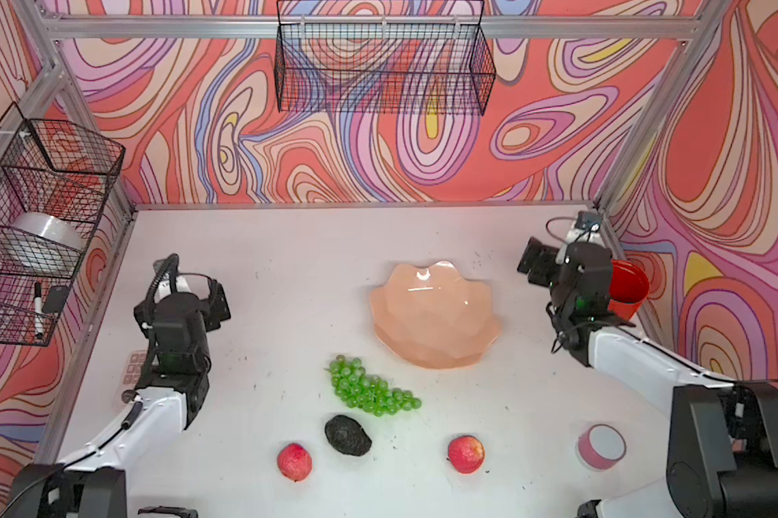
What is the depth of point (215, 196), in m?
1.252
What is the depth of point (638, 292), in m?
0.909
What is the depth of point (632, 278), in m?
0.947
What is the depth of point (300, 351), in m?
0.990
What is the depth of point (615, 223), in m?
1.256
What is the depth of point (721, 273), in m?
0.895
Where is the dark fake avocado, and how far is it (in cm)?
(342, 431), 82.8 cm
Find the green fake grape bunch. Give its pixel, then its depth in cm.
(351, 383), 87.8 cm
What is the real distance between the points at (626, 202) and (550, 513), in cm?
76.3
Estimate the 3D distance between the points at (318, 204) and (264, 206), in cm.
13.8
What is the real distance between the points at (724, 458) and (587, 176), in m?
0.910
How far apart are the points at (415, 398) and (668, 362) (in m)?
0.453
